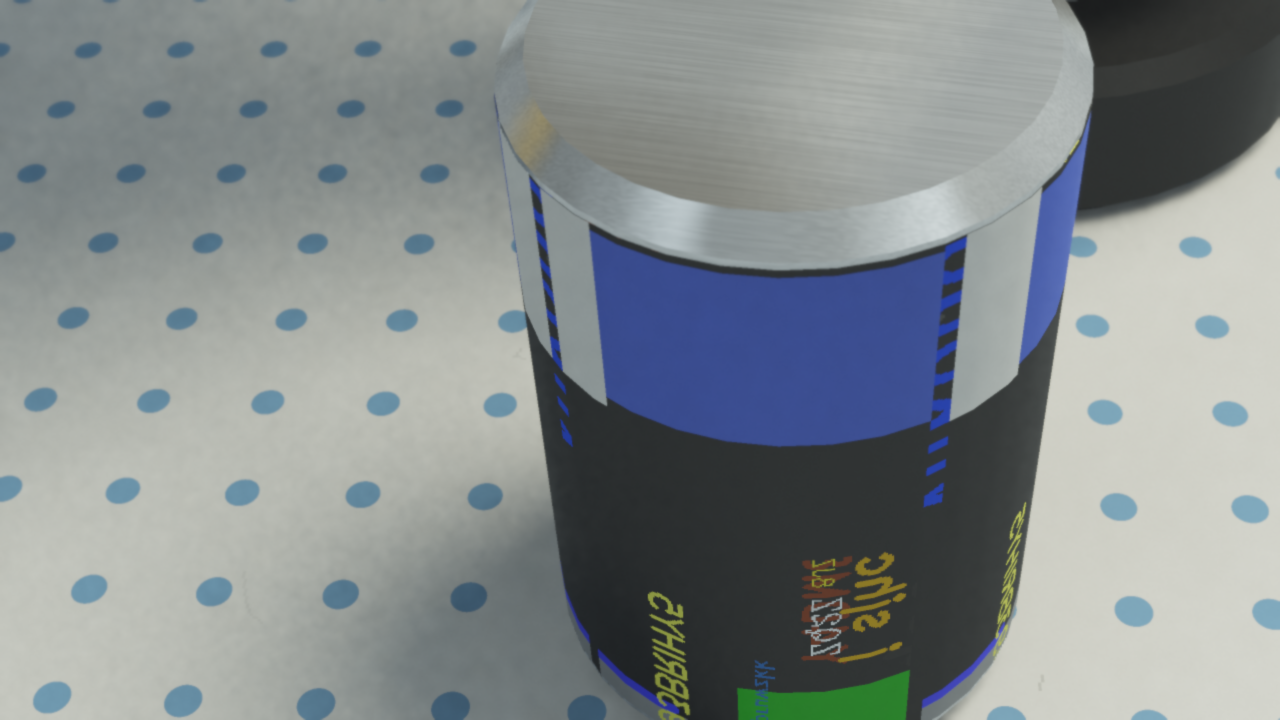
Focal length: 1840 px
Query: does the camera sit more than 90 millimetres from the can near x=792, y=333
Result: yes
Query: How far apart, point to point, are the can near x=792, y=333 and point x=1050, y=196? Report lengths in millimetres.
Result: Best guess: 35 millimetres.
Query: Which of point x=1004, y=717 and point x=1050, y=196 is at the greater distance from the camera?
Result: Point x=1004, y=717 is the more distant one.
Query: What is the depth value of point x=867, y=599? Report lengths in millimetres.
Result: Its depth is about 248 millimetres.
Query: depth of point x=526, y=312
Report lengths in millimetres.
Result: Close to 246 millimetres.
